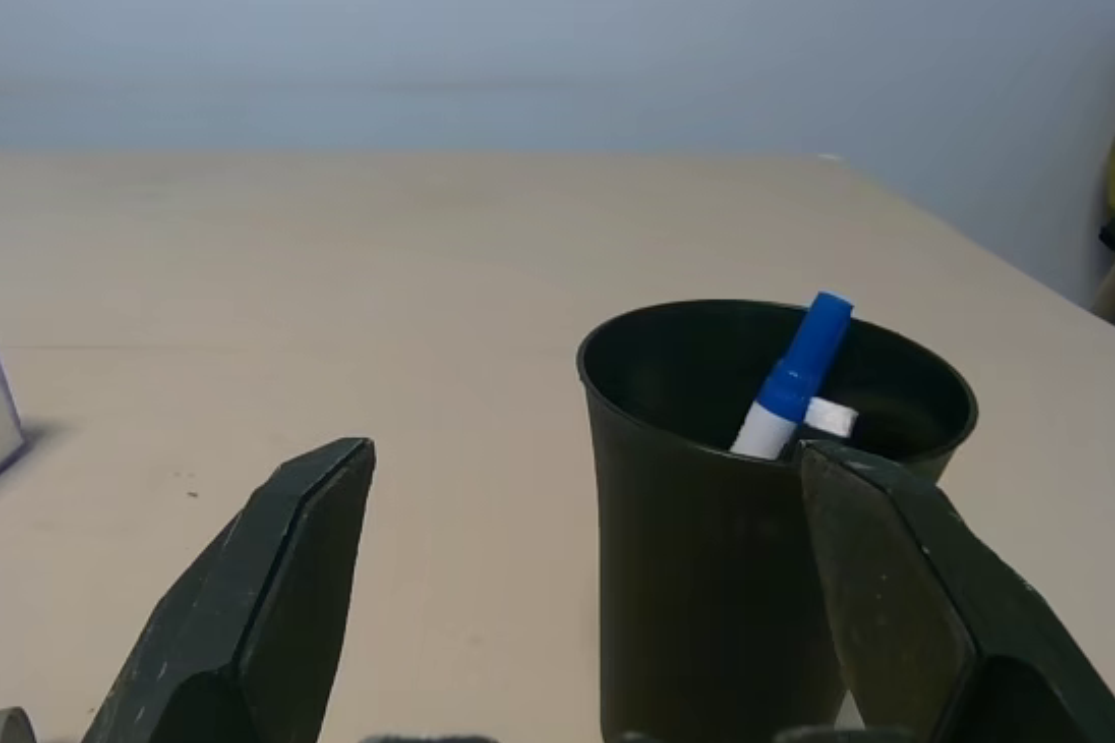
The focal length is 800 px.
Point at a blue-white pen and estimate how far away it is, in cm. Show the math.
Pixel: (778, 412)
Edges: (774, 368), (817, 392)
Apparent size = √((817 - 774)² + (392 - 368)²) = 49 px
Real size ≈ 1.2 cm
Depth = focal length × real size / apparent size = 800 × 1.2 / 49 = 19.6 cm
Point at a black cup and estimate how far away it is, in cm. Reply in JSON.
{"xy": [719, 660], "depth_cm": 17.3}
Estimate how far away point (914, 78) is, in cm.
127.9
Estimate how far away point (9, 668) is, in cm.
24.4
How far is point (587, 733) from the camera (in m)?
0.224
